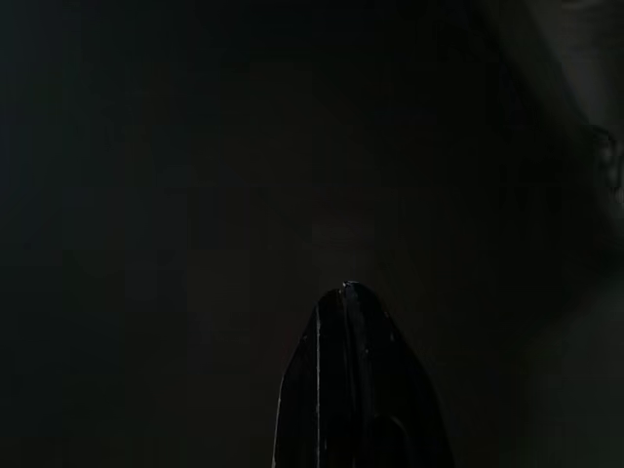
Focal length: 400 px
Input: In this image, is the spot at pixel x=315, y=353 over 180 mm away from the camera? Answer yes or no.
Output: No
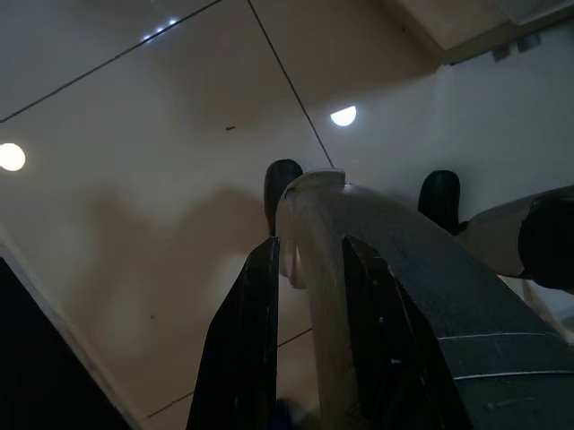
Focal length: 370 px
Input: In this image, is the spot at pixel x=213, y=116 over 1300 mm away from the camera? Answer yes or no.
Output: No
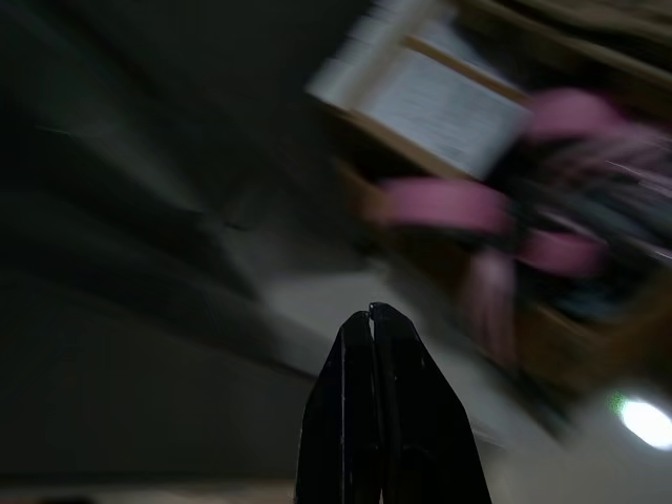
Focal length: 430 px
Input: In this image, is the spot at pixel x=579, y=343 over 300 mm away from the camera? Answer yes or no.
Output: Yes
